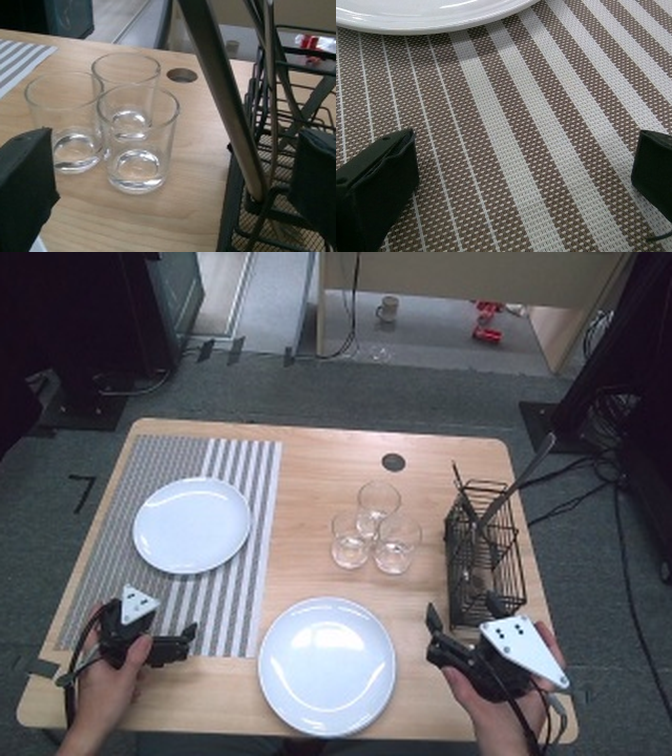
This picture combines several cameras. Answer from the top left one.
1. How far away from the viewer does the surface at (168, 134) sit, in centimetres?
27.4 centimetres
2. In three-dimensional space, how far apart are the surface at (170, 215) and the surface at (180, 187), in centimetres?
3.6 centimetres
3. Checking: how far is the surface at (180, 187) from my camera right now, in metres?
0.317 metres
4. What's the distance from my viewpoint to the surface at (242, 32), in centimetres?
243.5 centimetres
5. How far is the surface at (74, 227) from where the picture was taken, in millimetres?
270 millimetres
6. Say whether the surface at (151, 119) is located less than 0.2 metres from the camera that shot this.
No
